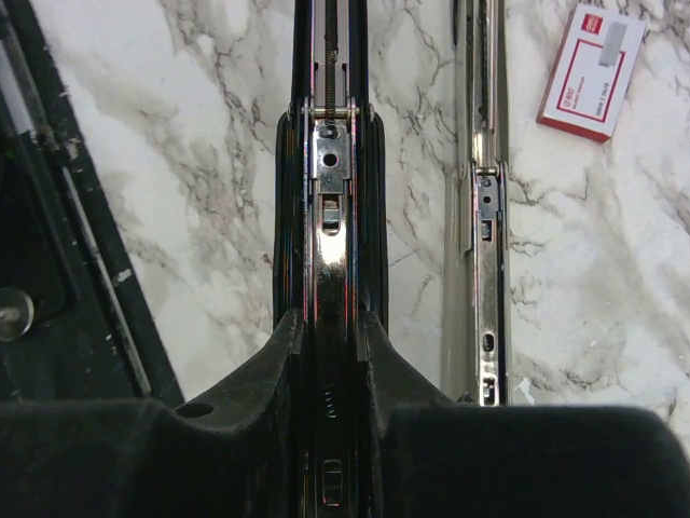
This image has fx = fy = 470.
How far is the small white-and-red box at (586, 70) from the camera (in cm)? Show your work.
Actual size ≈ 4.1 cm
Edge pixels: (556, 61), (628, 83)
Size in pixels = √((628 − 556)² + (83 − 61)²) = 75 px
Distance = focal length × actual size / size in pixels = 470 × 4.1 / 75 = 25.7 cm
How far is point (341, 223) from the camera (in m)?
0.134
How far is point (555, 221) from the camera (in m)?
0.259
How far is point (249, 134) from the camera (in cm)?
27.3
